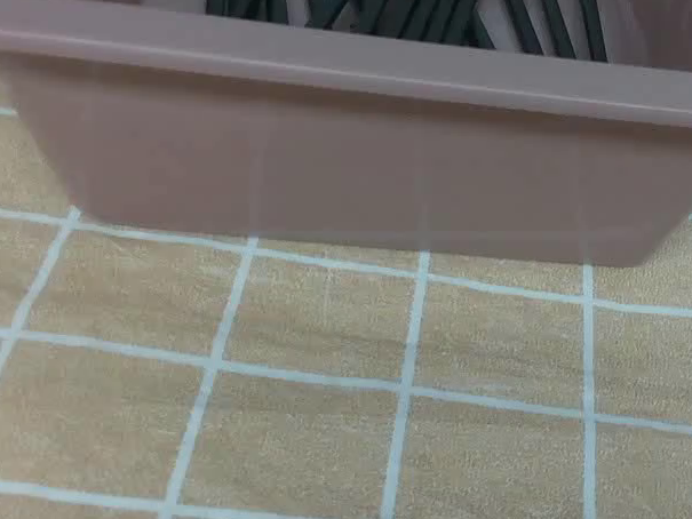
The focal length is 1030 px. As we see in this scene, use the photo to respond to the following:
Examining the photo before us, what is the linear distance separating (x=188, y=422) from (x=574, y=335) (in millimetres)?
103

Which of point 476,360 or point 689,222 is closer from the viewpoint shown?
point 476,360

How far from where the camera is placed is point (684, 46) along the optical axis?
311mm

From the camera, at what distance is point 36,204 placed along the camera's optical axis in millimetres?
290

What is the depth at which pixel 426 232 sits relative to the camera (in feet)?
0.914

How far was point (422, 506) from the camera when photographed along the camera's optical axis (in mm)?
240

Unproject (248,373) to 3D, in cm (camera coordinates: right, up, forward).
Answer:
(-2.3, -2.8, 26.0)

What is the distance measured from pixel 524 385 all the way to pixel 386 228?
2.19 inches

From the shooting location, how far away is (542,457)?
0.250 m

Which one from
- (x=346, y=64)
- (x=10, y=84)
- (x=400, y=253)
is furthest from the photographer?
(x=400, y=253)

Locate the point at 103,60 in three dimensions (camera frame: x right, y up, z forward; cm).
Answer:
(-4.6, 3.9, 20.6)

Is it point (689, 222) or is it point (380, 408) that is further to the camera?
point (689, 222)

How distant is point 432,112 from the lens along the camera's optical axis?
223 mm

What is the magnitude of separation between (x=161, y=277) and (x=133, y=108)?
59mm

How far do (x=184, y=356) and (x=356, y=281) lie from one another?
0.162ft

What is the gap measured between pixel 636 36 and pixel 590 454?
0.568 ft

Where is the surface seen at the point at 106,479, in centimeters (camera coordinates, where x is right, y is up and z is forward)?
(-5.1, -4.8, 23.8)

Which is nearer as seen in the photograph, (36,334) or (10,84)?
(10,84)

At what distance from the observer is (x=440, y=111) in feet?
0.727

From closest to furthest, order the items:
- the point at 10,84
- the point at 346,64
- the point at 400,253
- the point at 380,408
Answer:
the point at 346,64, the point at 10,84, the point at 380,408, the point at 400,253

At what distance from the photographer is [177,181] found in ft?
0.858

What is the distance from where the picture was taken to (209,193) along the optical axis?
26.7 cm
